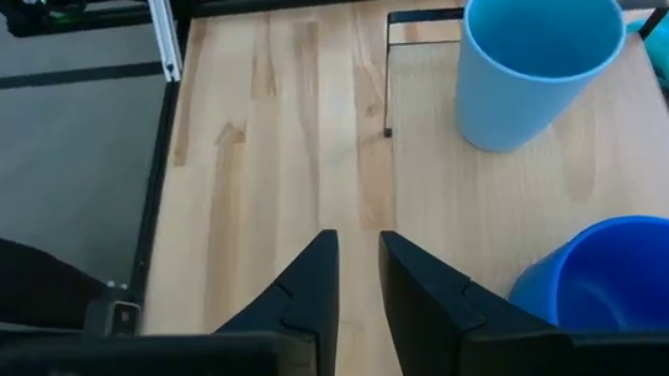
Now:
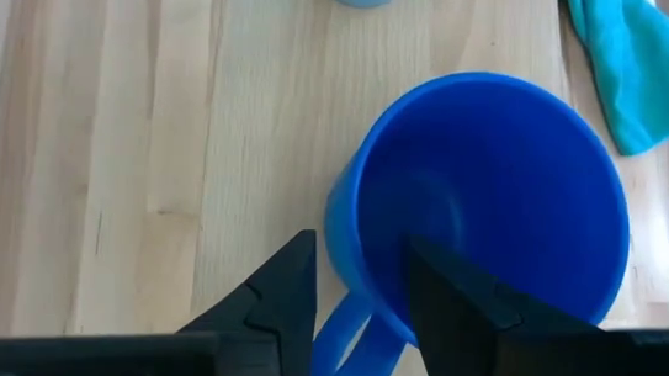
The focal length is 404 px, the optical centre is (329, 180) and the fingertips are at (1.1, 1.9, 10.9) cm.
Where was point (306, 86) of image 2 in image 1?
[467, 219]
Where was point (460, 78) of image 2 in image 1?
[610, 222]
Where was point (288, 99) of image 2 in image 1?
[455, 230]
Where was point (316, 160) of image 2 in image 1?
[485, 276]
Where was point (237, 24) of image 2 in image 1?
[407, 177]
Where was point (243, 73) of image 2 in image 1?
[417, 213]
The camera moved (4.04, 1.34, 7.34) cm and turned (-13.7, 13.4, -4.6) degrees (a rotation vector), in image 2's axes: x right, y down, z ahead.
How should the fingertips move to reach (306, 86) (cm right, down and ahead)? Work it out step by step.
Same point in image 1: (467, 219)
Lens distortion: small
Corrected for the turn = (467, 219) rotated by (13.7, -13.4, 4.6) degrees = (368, 129)
Shift in x = 368 − 306 = 62 px
Pixels from centre = 368 − 329 = 39 px
Depth = (focal length × move right − pixels from centre × move ahead) ÷ shift = (404 × 4.04 − 39 × 7.34) ÷ 62 = (1632.16 − 286.26) ÷ 62 = 1345.9 ÷ 62 = 21.7 cm
Right of the camera = (x − centre x) × depth ÷ focal length = (306 − 329) × 21.7 ÷ 404 = -1.2 cm
Down from the camera = (y − centre y) × depth ÷ focal length = (86 − 180) × 21.7 ÷ 404 = -5.0 cm
From the fingertips = (right, down, depth) − fingertips = (-1.2, -5.0, 21.7) − (1.1, 1.9, 10.9) = (-2.3, -6.9, 10.8) cm
Between the fingers? no
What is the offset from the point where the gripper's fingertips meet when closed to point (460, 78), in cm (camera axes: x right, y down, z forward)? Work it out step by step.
Same point in image 1: (610, 222)
Lens distortion: small
Corrected for the turn = (610, 222) rotated by (13.7, -13.4, 4.6) degrees = (487, 142)
Shift in y = 142 − 78 = 64 px
Pixels from centre = 142 − 180 = -38 px
Depth = (focal length × move down − pixels from centre × move ahead) ÷ shift = (404 × 1.34 − (-38) × 7.34) ÷ 64 = (541.36 − (-278.92)) ÷ 64 = 820.28 ÷ 64 = 12.8 cm
Right of the camera = (x − centre x) × depth ÷ focal length = (460 − 329) × 12.8 ÷ 404 = 4.2 cm
Down from the camera = (y − centre y) × depth ÷ focal length = (78 − 180) × 12.8 ÷ 404 = -3.2 cm
From the fingertips = (right, down, depth) − fingertips = (4.2, -3.2, 12.8) − (1.1, 1.9, 10.9) = (3.1, -5.1, 1.9) cm
Between the fingers? no
